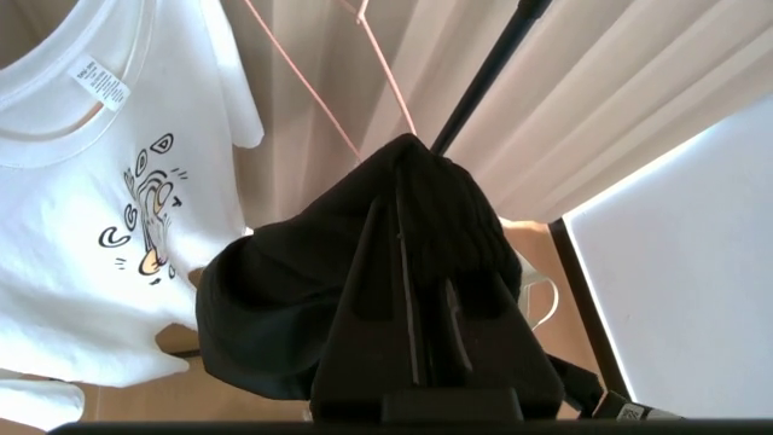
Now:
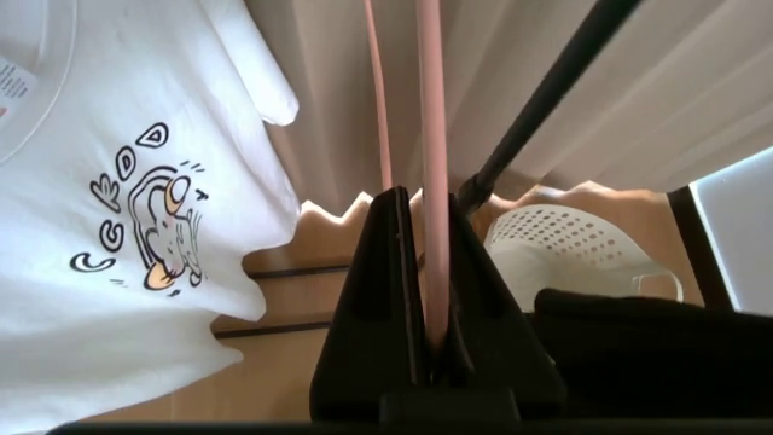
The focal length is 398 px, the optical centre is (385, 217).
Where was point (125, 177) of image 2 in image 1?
[138, 173]
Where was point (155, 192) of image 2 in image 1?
[150, 192]
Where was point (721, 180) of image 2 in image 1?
[585, 213]
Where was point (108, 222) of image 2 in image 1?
[129, 206]
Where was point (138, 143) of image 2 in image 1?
[151, 147]
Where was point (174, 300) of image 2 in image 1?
[152, 289]
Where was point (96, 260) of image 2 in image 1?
[117, 235]
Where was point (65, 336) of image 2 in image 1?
[77, 304]
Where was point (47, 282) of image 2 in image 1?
[80, 250]
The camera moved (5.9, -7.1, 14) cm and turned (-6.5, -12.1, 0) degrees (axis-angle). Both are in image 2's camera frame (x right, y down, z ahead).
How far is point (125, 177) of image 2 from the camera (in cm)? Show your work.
Same point in image 1: (138, 173)
Lens distortion: small
Without the rotation = (138, 173) rotated by (6.5, 12.1, 0) degrees = (239, 133)
Disparity in x = 239 - 125 = 114 px
Pixels from centre = 239 - 385 = -146 px
Depth = (focal length * move right - pixels from centre * move ahead) / disparity = (398 * 5.9 - (-146) * 14) / 114 = (2348.2 - (-2044)) / 114 = 4392.2 / 114 = 38.5 cm
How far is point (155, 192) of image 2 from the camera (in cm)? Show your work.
Same point in image 1: (150, 192)
Lens distortion: small
Without the rotation = (150, 192) rotated by (6.5, 12.1, 0) degrees = (250, 150)
Disparity in x = 250 - 155 = 95 px
Pixels from centre = 250 - 385 = -135 px
Depth = (focal length * move right - pixels from centre * move ahead) / disparity = (398 * 5.9 - (-135) * 14) / 95 = (2348.2 - (-1890)) / 95 = 4238.2 / 95 = 44.6 cm
